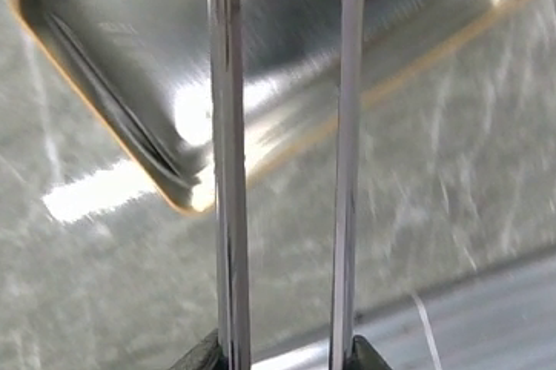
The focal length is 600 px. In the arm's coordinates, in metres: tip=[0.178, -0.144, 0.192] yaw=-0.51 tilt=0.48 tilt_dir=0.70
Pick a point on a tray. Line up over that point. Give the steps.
Tray: at (112, 0)
Where the gripper would land: (244, 162)
Offset right in the image: about -0.056 m
Offset up in the image: about 0.076 m
Image right, in the arm's axes = (cos(yaw), sin(yaw)) = (cos(-0.51), sin(-0.51)) = (0.873, -0.488)
Image up, in the arm's axes = (-sin(yaw), cos(yaw)) = (0.488, 0.873)
Move = offset right * image right + offset up * image up = -0.056 * (0.873, -0.488) + 0.076 * (0.488, 0.873) = (-0.012, 0.094) m
Target = tip + move = (0.178, -0.144) + (-0.012, 0.094) = (0.166, -0.050) m
Length of the move = sqrt((-0.012)^2 + 0.094^2) = 0.095 m
Lined up to begin with (within 0.02 m)? 0.095 >= 0.02, so no
